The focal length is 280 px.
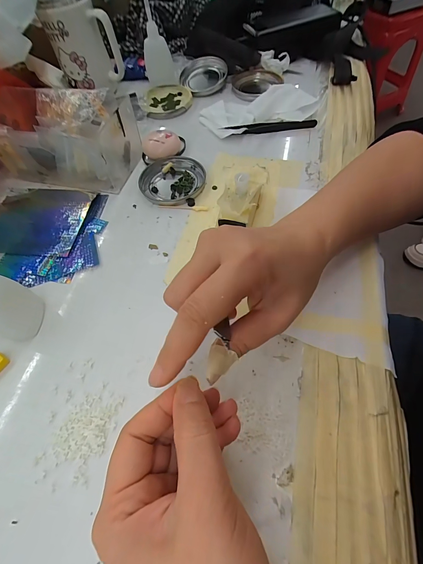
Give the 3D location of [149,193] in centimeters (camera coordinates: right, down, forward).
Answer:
(-7.5, -10.6, 33.5)

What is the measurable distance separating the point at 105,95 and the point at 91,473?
37.4cm

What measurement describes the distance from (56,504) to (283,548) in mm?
149

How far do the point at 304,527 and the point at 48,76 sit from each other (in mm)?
565

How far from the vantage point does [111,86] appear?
0.445m

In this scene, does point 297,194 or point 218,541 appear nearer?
point 218,541

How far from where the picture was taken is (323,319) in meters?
0.235

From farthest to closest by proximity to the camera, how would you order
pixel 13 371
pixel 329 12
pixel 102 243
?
pixel 329 12, pixel 102 243, pixel 13 371

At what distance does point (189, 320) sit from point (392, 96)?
7.060 ft

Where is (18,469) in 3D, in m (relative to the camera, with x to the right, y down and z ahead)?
(-0.137, 0.133, 0.198)

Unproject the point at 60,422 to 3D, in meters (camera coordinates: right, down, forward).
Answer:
(-0.115, 0.106, 0.211)

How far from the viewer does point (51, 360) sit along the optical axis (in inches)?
9.37

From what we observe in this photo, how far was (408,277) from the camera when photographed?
113.8 centimetres

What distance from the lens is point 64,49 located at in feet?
1.296

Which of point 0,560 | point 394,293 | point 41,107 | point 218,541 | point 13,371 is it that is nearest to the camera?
point 218,541

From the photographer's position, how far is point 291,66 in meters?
0.466

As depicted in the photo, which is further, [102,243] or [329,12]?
[329,12]

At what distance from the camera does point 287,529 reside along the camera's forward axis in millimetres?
172

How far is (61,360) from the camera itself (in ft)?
0.779

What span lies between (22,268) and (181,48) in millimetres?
486

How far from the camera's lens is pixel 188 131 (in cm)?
39.9

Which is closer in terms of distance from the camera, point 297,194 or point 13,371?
point 13,371

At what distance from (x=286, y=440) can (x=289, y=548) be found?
0.057m
